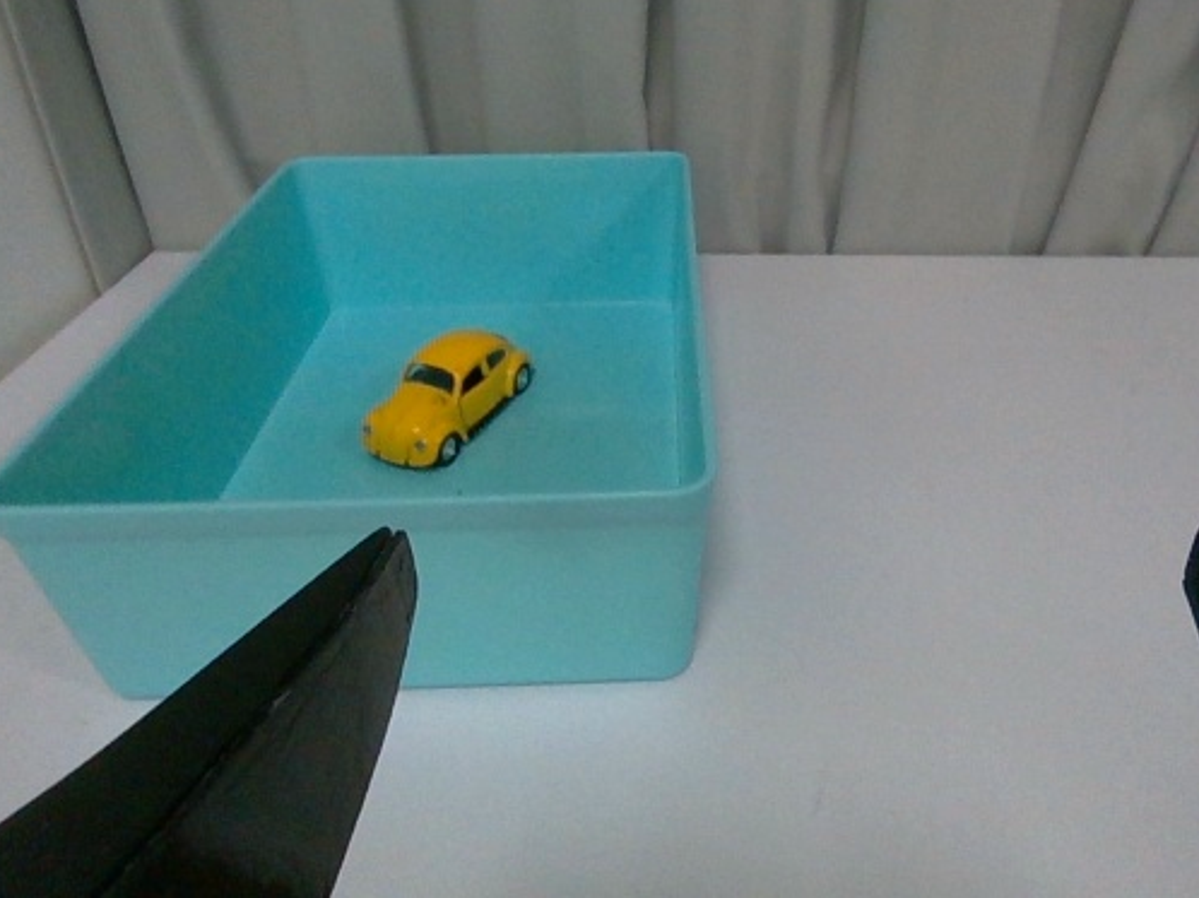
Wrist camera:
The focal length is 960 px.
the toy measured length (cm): 9
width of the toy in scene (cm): 5
